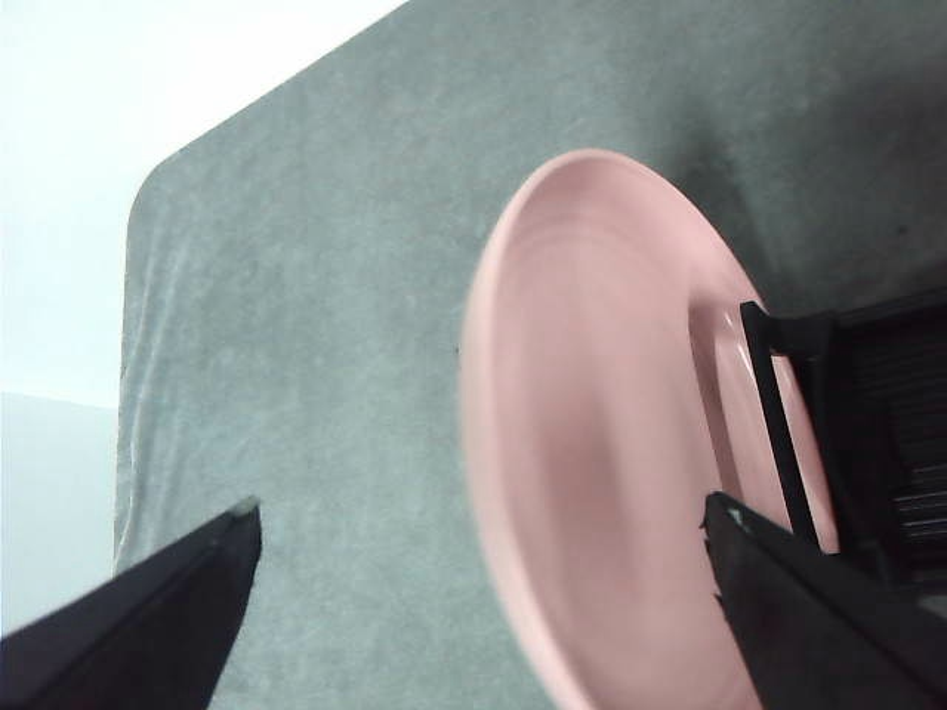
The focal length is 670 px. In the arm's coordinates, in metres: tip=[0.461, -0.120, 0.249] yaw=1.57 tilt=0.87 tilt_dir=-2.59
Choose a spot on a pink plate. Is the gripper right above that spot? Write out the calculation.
Pink plate: pixel (620, 475)
Where the gripper would land: (693, 554)
Offset right in the picture ≈ -0.015 m
Offset up in the picture ≈ 0.024 m
Picture right, in the arm's axes = (cos(yaw), sin(yaw)) = (cos(1.57), sin(1.57)) = (0.001, 1.000)
Picture up, in the arm's axes = (-sin(yaw), cos(yaw)) = (-1.000, 0.001)
Move = offset right · picture right + offset up · picture up = -0.015 · (0.001, 1.000) + 0.024 · (-1.000, 0.001) = (-0.024, -0.015) m
New position = tip + move = (0.461, -0.120) + (-0.024, -0.015) = (0.437, -0.135) m
Length of the move = √((-0.024)² + (-0.015)²) = 0.028 m
Lined up (within 0.02 m)? 0.028 ≥ 0.02, so no
